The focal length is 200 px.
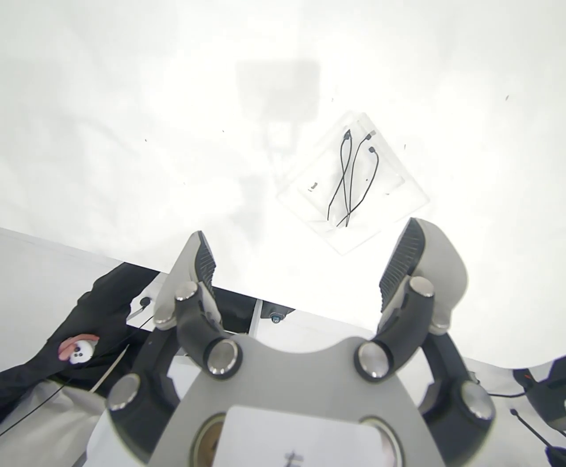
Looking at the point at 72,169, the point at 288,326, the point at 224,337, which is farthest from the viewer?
the point at 288,326

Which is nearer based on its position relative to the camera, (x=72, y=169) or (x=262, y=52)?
(x=262, y=52)

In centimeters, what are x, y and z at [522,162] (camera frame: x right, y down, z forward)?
(20.0, -5.1, 17.7)

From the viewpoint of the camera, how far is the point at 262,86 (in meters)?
0.160

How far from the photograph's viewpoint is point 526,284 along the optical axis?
0.834 ft

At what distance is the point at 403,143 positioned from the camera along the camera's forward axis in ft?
0.576

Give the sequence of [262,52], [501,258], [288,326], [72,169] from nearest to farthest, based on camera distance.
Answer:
[262,52] < [72,169] < [501,258] < [288,326]

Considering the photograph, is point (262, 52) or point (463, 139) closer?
point (262, 52)

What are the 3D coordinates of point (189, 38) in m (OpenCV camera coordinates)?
(-0.082, -0.134, 0.147)

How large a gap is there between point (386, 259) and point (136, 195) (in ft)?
0.999

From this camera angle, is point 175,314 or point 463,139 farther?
point 463,139

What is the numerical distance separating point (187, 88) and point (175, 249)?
19.3 centimetres

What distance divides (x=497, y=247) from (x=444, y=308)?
230 millimetres

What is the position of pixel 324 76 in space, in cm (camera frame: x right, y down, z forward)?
(1.9, -11.1, 15.4)

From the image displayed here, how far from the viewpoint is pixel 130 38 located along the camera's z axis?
0.490 ft

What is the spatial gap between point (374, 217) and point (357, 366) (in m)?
0.180

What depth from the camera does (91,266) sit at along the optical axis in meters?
1.314

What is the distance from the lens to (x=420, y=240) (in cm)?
8.9

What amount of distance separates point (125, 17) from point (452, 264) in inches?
10.25

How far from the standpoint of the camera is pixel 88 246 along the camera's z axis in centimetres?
26.9

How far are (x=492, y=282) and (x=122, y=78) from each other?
455mm

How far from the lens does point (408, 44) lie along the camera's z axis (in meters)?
0.142

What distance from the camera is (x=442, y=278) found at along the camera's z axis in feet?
0.261
